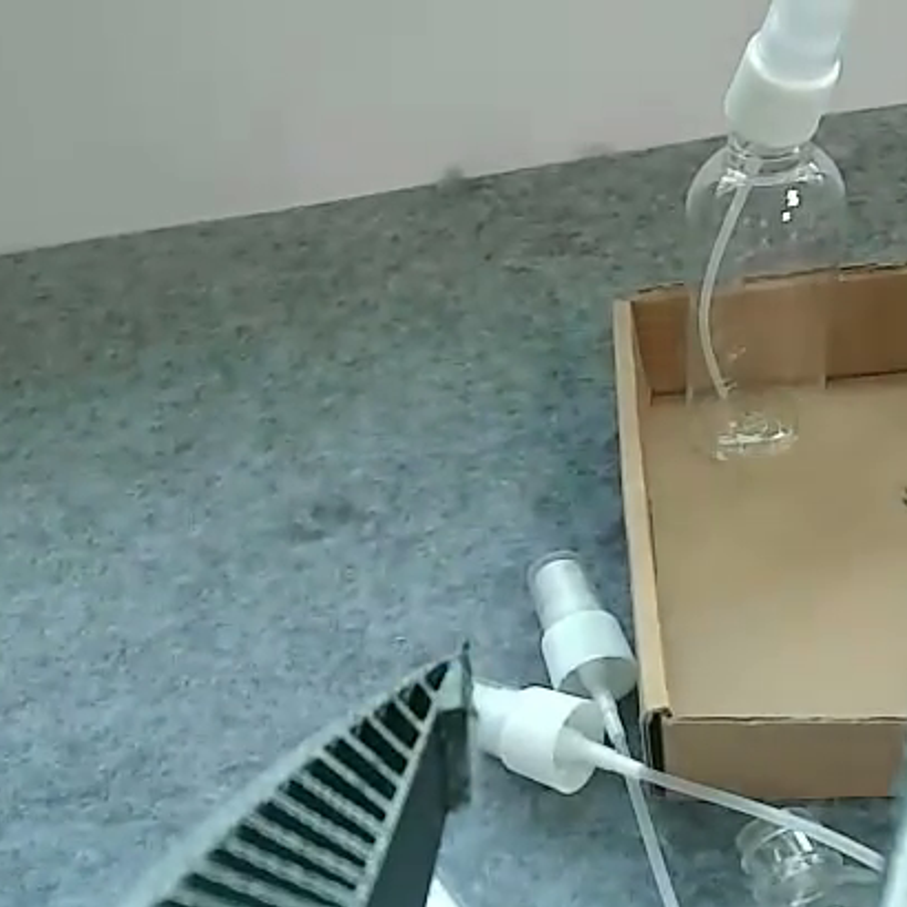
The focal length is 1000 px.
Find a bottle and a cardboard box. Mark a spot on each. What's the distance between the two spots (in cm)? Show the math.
Bottle: at (766, 204), depth ≈ 25.2 cm
Cardboard box: at (795, 591), depth ≈ 27.8 cm
Gap in the image plane ≈ 10.0 cm
Depth gap = 27.8 − 25.2 = 2.6 cm
Distance = √(gap in the image plane² + depth gap²) = √(10.0² + 2.6²) = 10.3 cm
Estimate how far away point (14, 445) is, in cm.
38.0
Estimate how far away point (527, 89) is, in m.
0.429
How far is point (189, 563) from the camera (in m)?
0.326
